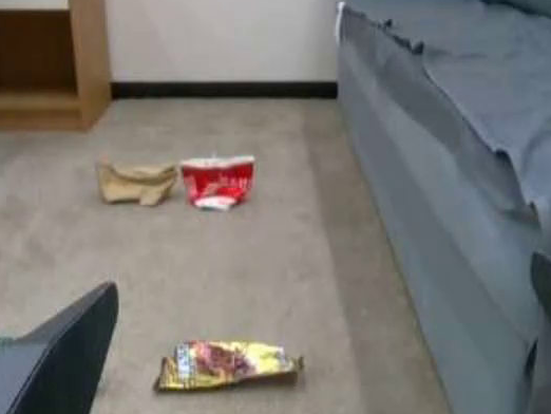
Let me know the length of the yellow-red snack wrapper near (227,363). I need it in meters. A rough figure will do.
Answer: I'd say 0.20 m.
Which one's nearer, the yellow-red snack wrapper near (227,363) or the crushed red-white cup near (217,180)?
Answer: Pretty sure it's the yellow-red snack wrapper.
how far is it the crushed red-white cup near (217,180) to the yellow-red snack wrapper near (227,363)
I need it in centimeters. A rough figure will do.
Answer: roughly 50 cm
